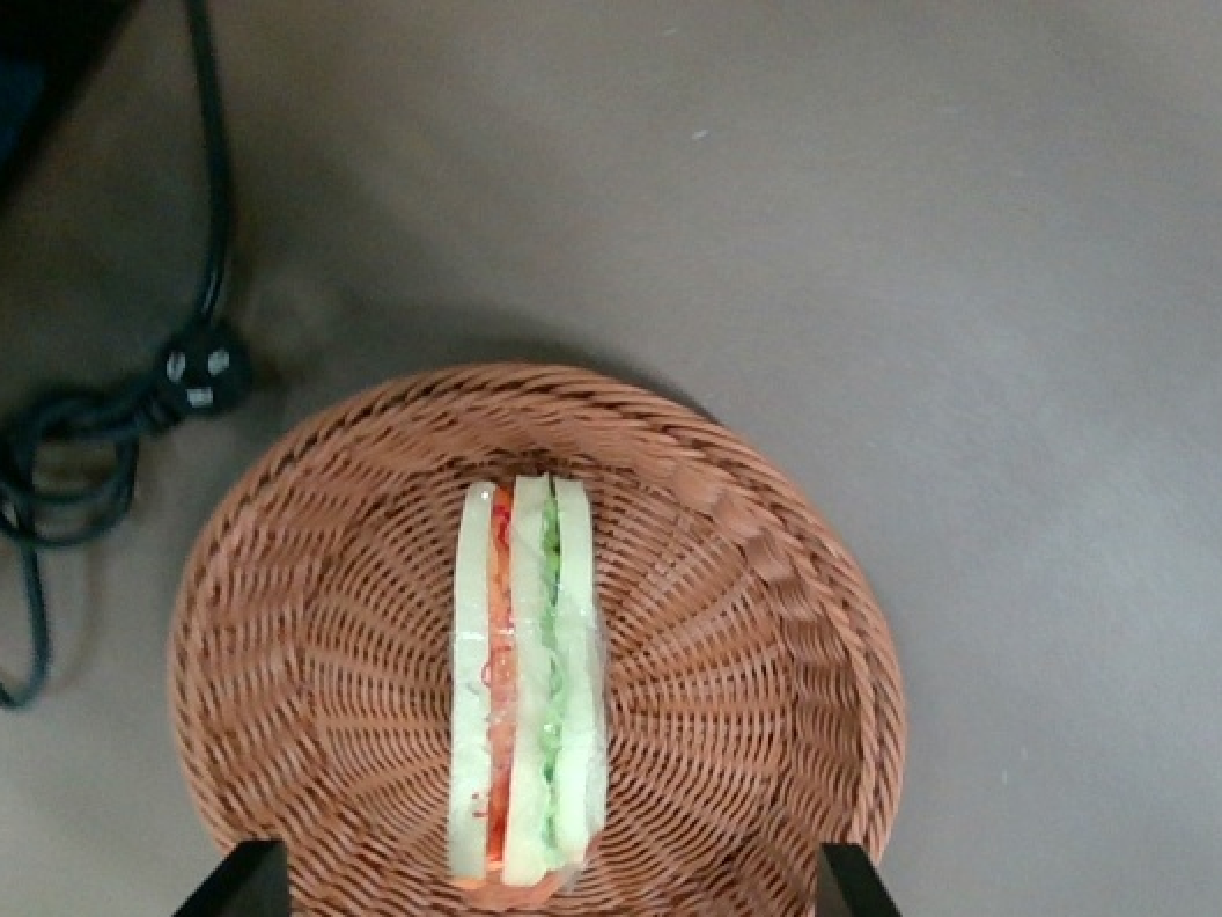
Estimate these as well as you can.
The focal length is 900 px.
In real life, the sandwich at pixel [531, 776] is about fifteen centimetres long.
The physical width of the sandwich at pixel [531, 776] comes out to five centimetres.
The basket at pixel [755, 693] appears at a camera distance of thirty-eight centimetres.
